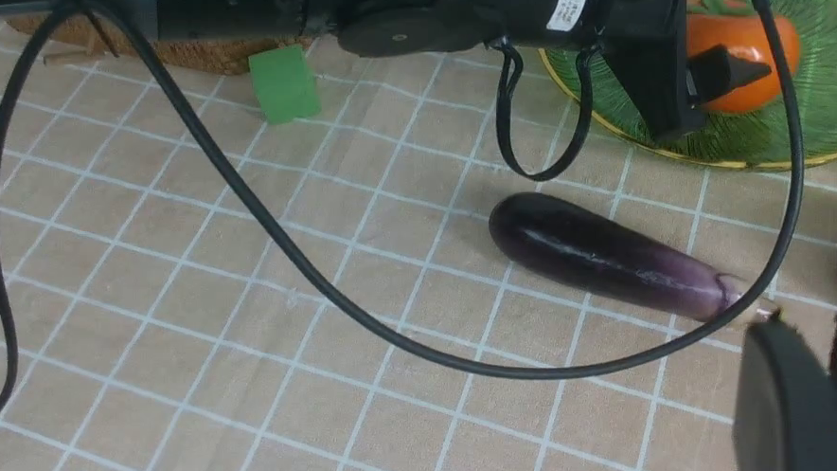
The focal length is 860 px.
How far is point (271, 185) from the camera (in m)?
0.55
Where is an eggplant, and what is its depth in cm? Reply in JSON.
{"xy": [569, 244], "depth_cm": 46.9}
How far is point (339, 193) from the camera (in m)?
0.54
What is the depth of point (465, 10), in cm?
34.8
